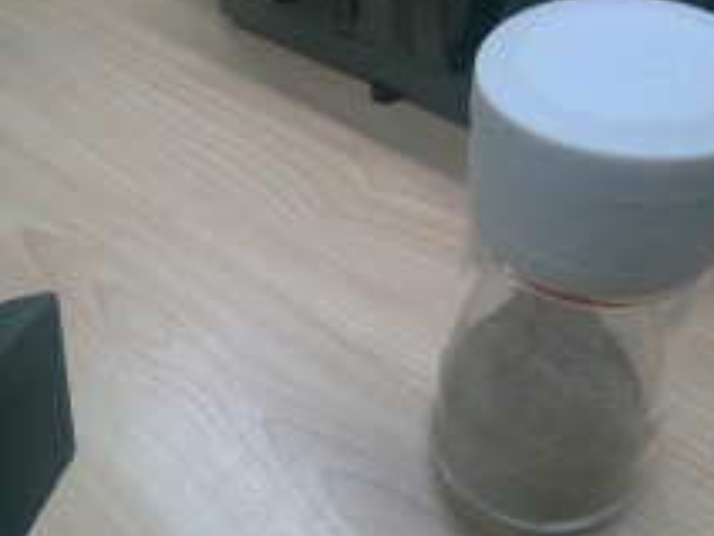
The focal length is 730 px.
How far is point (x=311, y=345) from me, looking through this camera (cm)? 26 cm or so.
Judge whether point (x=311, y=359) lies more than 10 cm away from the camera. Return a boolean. True
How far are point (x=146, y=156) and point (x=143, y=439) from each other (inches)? Straight line: 6 in.
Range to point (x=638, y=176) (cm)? 12 cm or so.
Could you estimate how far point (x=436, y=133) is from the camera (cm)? I'd estimate 35 cm.
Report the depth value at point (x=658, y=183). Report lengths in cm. 12 cm.
